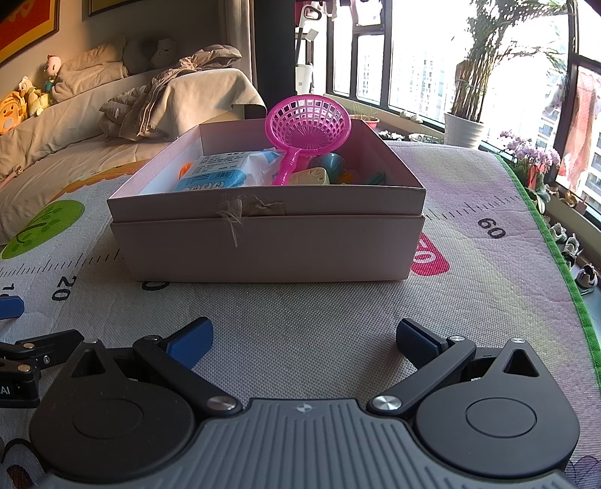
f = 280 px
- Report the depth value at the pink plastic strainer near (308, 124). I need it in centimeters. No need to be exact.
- 25 centimeters.
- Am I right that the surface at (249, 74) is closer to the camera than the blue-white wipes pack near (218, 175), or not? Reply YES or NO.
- NO.
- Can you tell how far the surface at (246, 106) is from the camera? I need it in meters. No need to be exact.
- 0.82 meters.
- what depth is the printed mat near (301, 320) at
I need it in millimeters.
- 160 millimeters.
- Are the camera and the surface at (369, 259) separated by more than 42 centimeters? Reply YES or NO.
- NO.
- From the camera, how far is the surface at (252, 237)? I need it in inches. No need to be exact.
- 6 inches.
